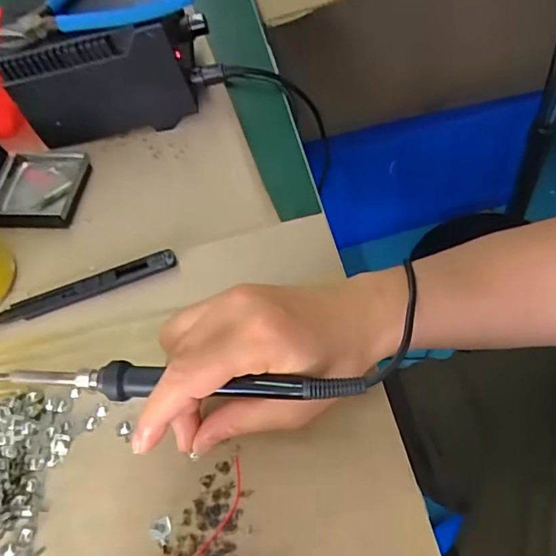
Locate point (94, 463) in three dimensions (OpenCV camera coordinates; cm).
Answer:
(-11.4, 11.8, 33.1)

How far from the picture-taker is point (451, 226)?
1259mm

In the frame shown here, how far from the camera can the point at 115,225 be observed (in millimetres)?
449

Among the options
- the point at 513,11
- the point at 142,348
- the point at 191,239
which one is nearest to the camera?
the point at 142,348

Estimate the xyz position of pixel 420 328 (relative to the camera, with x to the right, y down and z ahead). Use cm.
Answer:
(9.1, 3.3, 32.4)

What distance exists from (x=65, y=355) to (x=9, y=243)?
0.407 feet

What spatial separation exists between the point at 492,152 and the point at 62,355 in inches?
44.16

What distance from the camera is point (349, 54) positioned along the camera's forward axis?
0.81 meters

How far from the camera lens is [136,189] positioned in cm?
47.2

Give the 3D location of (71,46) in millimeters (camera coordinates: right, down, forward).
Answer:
(-155, -172, 452)

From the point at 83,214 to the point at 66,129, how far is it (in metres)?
0.09

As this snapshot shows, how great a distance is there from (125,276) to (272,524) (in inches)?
8.35

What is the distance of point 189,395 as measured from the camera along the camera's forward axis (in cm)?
26.7

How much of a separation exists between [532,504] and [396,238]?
1.04 metres

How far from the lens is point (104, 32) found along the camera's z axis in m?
0.45

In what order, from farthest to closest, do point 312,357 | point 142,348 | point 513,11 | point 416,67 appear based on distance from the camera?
1. point 416,67
2. point 513,11
3. point 142,348
4. point 312,357

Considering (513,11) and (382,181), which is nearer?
(513,11)

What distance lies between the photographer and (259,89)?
538 mm

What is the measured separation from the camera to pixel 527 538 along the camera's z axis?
0.37 metres

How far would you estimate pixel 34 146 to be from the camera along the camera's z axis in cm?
53.7

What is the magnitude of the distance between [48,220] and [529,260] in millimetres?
364

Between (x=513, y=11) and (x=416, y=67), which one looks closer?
(x=513, y=11)

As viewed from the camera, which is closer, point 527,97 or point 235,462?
point 235,462
